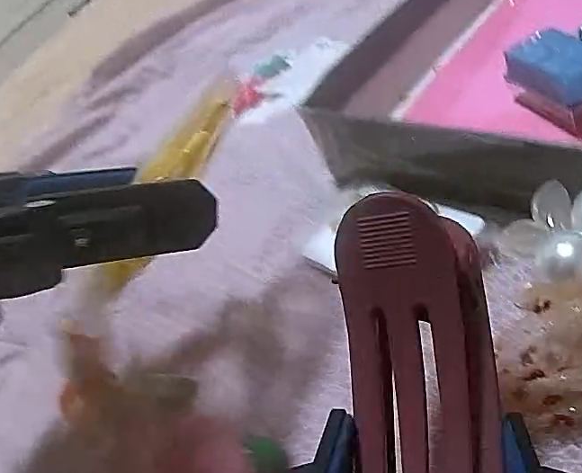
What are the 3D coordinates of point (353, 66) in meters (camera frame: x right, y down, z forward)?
(0.026, -0.080, 0.251)

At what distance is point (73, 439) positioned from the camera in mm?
214

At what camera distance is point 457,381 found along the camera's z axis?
0.331 ft

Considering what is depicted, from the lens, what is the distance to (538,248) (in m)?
0.141

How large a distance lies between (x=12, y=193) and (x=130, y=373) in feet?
0.303

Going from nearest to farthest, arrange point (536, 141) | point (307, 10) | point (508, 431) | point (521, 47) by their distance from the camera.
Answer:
point (508, 431)
point (536, 141)
point (521, 47)
point (307, 10)

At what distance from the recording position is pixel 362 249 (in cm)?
11.0

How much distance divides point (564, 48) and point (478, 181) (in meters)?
0.079

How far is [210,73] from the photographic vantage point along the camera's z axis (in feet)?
1.353

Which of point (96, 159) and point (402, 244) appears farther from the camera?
point (96, 159)

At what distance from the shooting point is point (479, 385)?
3.98 inches

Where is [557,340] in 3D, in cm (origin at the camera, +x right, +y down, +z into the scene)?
(6.5, 2.5, 12.2)

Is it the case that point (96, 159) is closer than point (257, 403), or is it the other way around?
point (257, 403)

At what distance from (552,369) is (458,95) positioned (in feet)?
0.548

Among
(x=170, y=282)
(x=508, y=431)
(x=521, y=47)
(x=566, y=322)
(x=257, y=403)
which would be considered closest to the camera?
(x=508, y=431)

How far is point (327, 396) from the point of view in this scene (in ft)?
0.547

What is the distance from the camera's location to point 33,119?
68.4 centimetres

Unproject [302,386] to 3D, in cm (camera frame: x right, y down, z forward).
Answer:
(0.3, 4.8, 17.4)

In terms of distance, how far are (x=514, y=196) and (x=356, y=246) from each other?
0.303ft

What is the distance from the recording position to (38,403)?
9.65 inches

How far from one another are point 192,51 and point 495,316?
1.264ft

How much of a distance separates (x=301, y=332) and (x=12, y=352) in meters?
0.205
